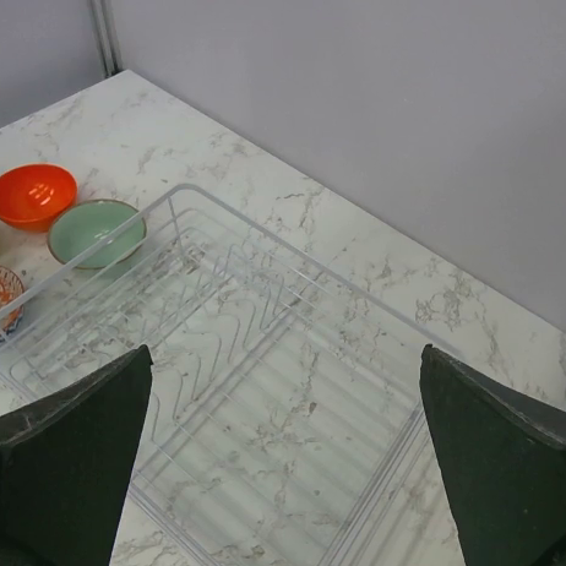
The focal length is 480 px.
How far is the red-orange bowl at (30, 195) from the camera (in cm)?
68.6
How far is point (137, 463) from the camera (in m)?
0.51
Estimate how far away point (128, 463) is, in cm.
13.0
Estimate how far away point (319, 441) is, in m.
0.54
